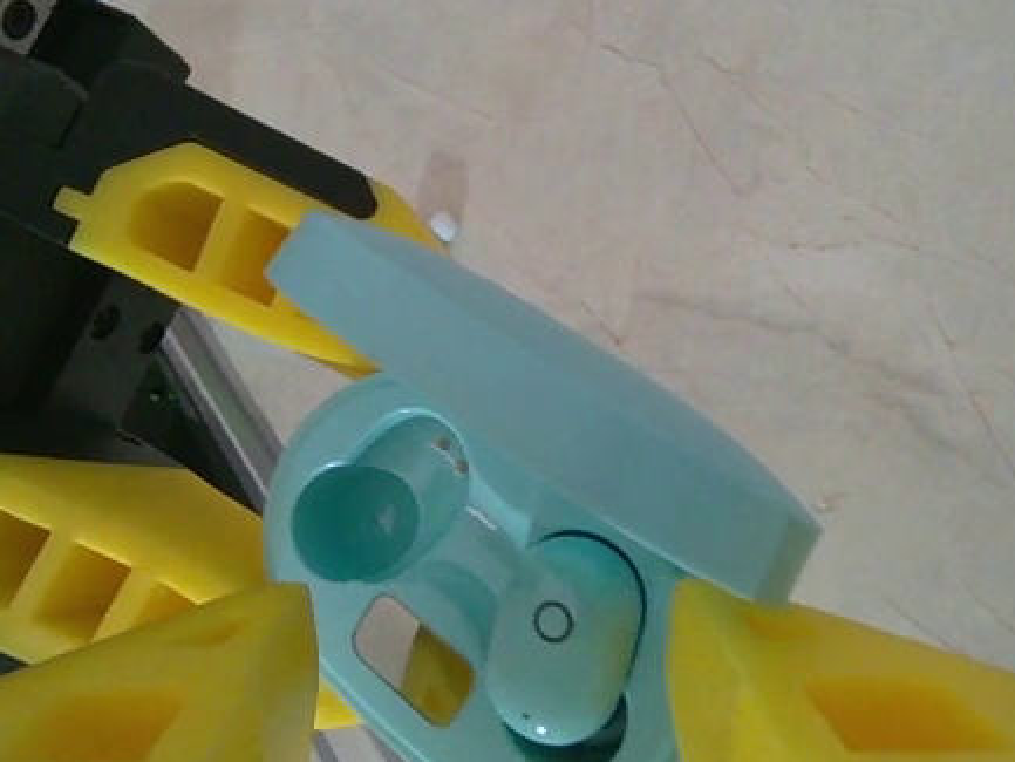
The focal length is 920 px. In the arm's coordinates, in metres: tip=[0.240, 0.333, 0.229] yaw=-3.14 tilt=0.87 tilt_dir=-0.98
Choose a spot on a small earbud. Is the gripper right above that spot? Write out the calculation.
Small earbud: pixel (568, 624)
Spot straight below the gripper: (509, 626)
Offset right in the image ≈ 0.006 m
Offset up in the image ≈ 0.000 m
Image right, in the arm's axes = (cos(yaw), sin(yaw)) = (cos(-3.14), sin(-3.14)) = (-1.000, -0.002)
Image up, in the arm's axes = (-sin(yaw), cos(yaw)) = (0.002, -1.000)
Move = offset right × image right + offset up × image up = 0.006 × (-1.000, -0.002) + 0.000 × (0.002, -1.000) = (-0.006, 0.000) m
Goal = tip + move = (0.240, 0.333) + (-0.006, 0.000) = (0.234, 0.333) m
Distance to move = √((-0.006)² + 0.000²) = 0.006 m
Lined up (within 0.02 m)? 0.006 < 0.02, so yes
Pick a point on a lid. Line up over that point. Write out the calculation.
Lid: pixel (598, 432)
Spot straight below the gripper: (509, 626)
Offset right in the image ≈ 0.022 m
Offset up in the image ≈ 0.017 m
Image right, in the arm's axes = (cos(yaw), sin(yaw)) = (cos(-3.14), sin(-3.14)) = (-1.000, -0.002)
Image up, in the arm's axes = (-sin(yaw), cos(yaw)) = (0.002, -1.000)
Move = offset right × image right + offset up × image up = 0.022 × (-1.000, -0.002) + 0.017 × (0.002, -1.000) = (-0.022, -0.017) m
Goal = tip + move = (0.240, 0.333) + (-0.022, -0.017) = (0.218, 0.316) m
Distance to move = √((-0.022)² + (-0.017)²) = 0.028 m
Lined up before the move (within 0.02 m)? 0.028 ≥ 0.02, so no
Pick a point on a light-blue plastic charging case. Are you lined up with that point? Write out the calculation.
Light-blue plastic charging case: pixel (500, 437)
Spot straight below the gripper: (509, 626)
Offset right in the image ≈ 0.015 m
Offset up in the image ≈ 0.017 m
Image right, in the arm's axes = (cos(yaw), sin(yaw)) = (cos(-3.14), sin(-3.14)) = (-1.000, -0.002)
Image up, in the arm's axes = (-sin(yaw), cos(yaw)) = (0.002, -1.000)
Move = offset right × image right + offset up × image up = 0.015 × (-1.000, -0.002) + 0.017 × (0.002, -1.000) = (-0.015, -0.017) m
Goal = tip + move = (0.240, 0.333) + (-0.015, -0.017) = (0.225, 0.316) m
Distance to move = √((-0.015)² + (-0.017)²) = 0.023 m
Lined up (within 0.02 m)? 0.023 ≥ 0.02, so no
